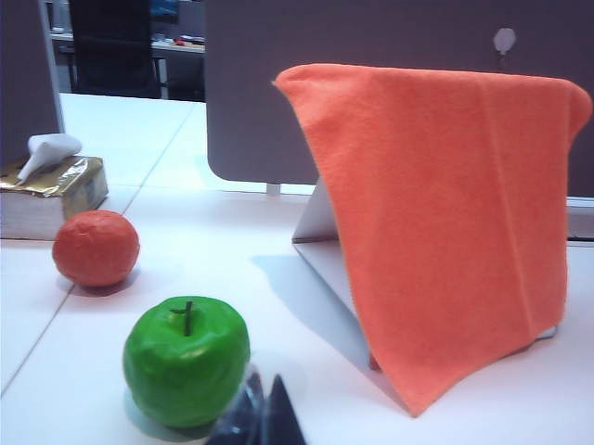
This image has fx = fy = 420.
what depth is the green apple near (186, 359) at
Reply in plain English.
The estimated depth of the green apple near (186, 359) from the camera is 25 centimeters.

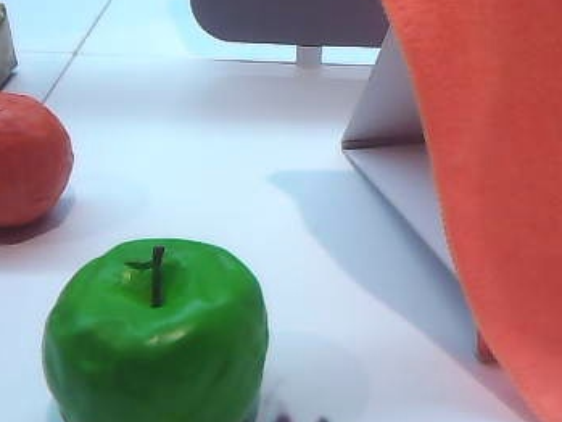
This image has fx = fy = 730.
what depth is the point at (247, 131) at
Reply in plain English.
The estimated depth of the point at (247, 131) from the camera is 53 centimeters.

